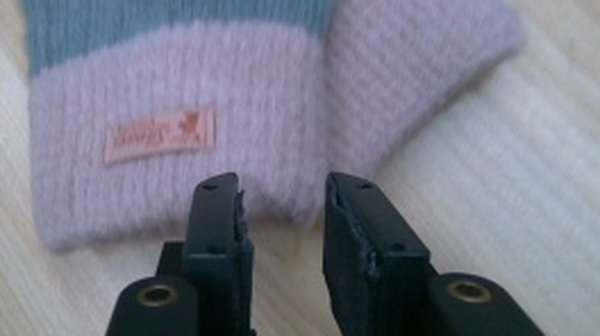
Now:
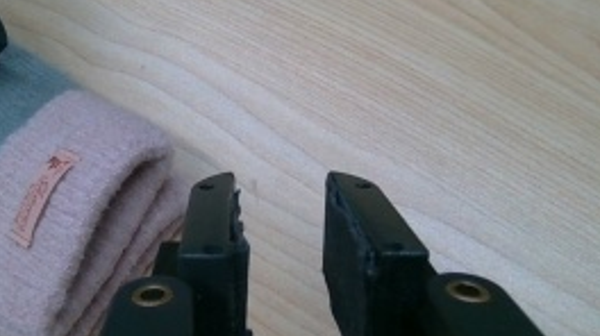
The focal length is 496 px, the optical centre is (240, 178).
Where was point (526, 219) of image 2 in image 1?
out of view
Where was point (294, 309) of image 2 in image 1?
[584, 207]
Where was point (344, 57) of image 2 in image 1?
out of view
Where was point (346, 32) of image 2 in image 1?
out of view
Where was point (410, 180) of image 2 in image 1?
out of view
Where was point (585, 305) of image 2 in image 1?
out of view
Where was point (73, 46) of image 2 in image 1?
out of view
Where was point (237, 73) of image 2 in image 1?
out of view
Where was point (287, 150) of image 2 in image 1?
out of view
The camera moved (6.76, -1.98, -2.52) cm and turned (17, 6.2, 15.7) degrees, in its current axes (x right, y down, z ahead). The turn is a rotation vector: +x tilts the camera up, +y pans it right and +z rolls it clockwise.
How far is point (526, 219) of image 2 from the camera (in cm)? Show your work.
Same point in image 1: out of view, so can't triangulate
Depth ≈ 17.5 cm
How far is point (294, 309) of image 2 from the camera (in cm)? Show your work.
Same point in image 1: (584, 207)
Lens distortion: small
Without the rotation = (584, 207) rotated by (-17, -6.2, -15.7) degrees = (535, 266)
Parallax in x = 535 − 294 = 241 px
Pixels from centre = 535 − 240 = 295 px
Depth = (focal length × move right − pixels from centre × move ahead) ÷ parallax = (496 × 6.76 − 295 × (-2.52)) ÷ 241 = (3352.96 − (-743.4)) ÷ 241 = 4096.36 ÷ 241 = 17.0 cm
